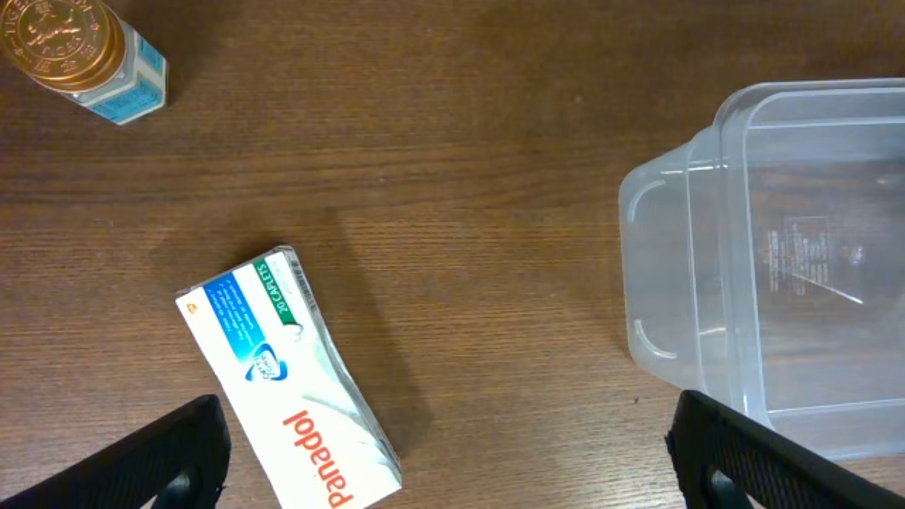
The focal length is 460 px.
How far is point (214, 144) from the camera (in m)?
0.226
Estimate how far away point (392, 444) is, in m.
0.233
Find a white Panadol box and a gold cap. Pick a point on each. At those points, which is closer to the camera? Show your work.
White Panadol box: pixel (249, 310), depth ≈ 19.1 cm
Gold cap: pixel (64, 37), depth ≈ 17.0 cm
Comparison: 17.0 < 19.1
Closer: gold cap
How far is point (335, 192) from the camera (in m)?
0.233
